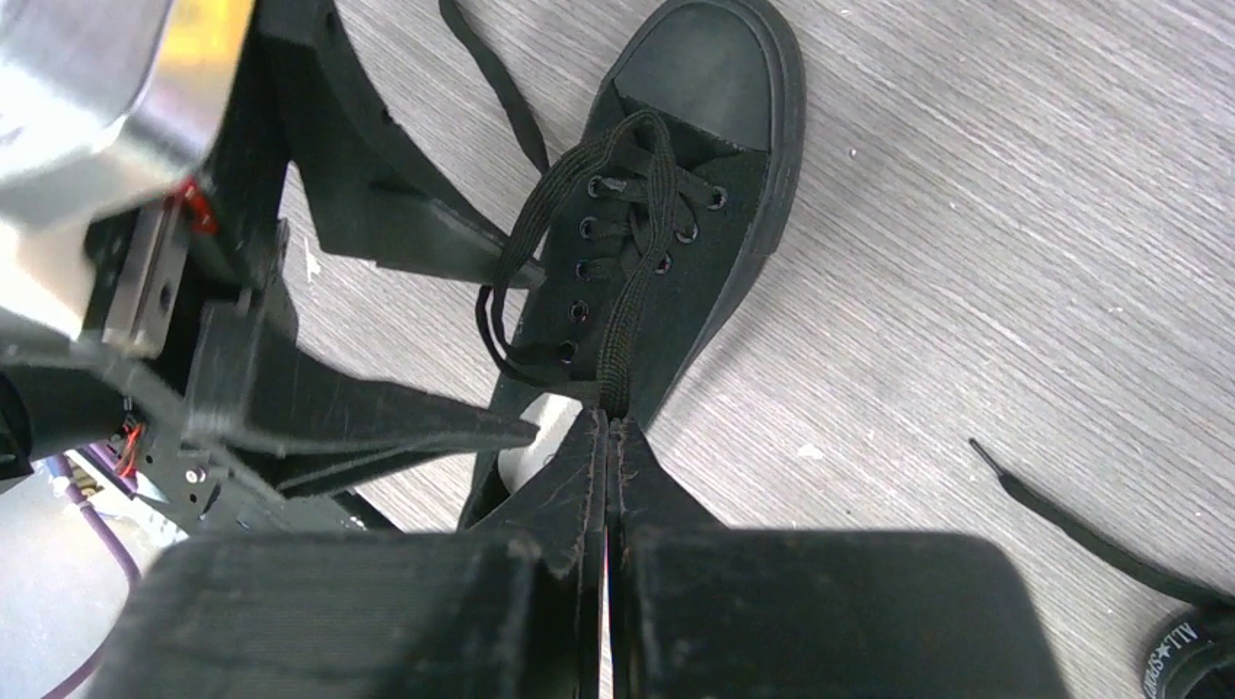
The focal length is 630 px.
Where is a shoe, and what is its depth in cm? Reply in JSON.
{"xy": [657, 204], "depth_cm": 23.5}
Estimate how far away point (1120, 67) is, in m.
0.226
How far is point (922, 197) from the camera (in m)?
0.254
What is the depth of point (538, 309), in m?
0.260
